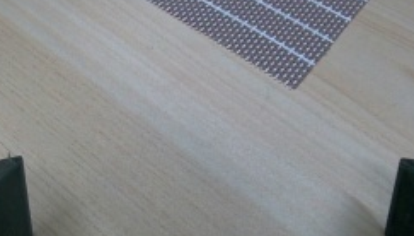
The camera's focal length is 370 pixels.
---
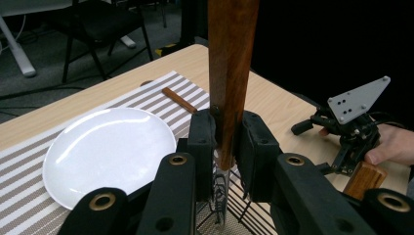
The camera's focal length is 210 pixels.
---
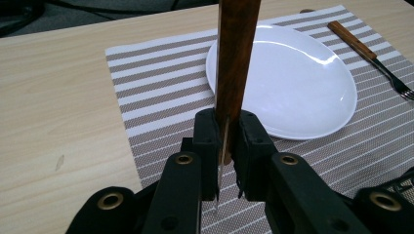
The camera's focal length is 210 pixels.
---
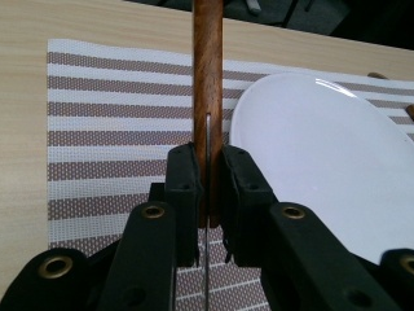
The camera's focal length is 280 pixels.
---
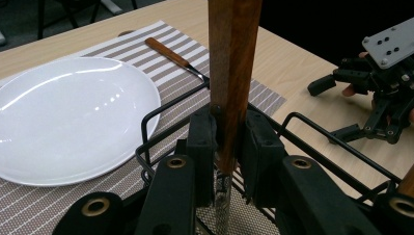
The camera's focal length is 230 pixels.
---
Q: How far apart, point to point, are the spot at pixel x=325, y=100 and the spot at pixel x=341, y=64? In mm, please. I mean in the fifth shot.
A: 58 mm.
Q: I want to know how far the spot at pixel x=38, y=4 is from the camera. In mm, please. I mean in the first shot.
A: 174 mm.
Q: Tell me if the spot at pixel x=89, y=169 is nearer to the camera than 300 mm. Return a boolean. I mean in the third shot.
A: True
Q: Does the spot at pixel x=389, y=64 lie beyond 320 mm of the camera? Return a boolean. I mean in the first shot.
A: False
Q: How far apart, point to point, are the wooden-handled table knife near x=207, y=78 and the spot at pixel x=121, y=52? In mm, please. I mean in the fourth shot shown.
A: 150 mm.
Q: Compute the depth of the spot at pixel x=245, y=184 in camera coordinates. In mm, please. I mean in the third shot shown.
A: 82 mm.
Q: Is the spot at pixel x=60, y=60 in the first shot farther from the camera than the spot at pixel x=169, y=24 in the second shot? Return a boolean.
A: False
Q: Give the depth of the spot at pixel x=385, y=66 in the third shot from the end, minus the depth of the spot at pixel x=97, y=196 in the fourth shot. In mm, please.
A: 177 mm.
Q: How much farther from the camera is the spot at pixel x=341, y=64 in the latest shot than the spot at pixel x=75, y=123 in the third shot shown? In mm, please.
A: 108 mm.
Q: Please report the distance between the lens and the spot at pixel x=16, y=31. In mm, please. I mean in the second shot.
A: 1742 mm.
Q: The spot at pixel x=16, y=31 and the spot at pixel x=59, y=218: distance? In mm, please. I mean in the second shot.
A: 2173 mm.
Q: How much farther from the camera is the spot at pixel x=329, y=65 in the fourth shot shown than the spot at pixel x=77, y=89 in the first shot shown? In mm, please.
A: 185 mm.
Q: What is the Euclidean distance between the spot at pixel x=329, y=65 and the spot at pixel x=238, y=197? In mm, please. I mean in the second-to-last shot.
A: 311 mm.
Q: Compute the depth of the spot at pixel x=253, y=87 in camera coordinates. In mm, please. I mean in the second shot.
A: 530 mm.
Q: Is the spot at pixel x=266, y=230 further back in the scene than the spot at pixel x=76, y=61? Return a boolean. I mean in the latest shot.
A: False
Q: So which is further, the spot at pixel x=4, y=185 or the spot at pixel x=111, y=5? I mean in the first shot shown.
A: The spot at pixel x=111, y=5.
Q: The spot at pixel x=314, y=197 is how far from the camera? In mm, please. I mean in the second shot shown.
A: 55 mm.
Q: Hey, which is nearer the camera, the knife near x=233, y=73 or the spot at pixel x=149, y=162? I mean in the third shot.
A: The knife near x=233, y=73.
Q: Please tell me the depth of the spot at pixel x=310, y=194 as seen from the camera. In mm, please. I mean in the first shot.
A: 136 mm.
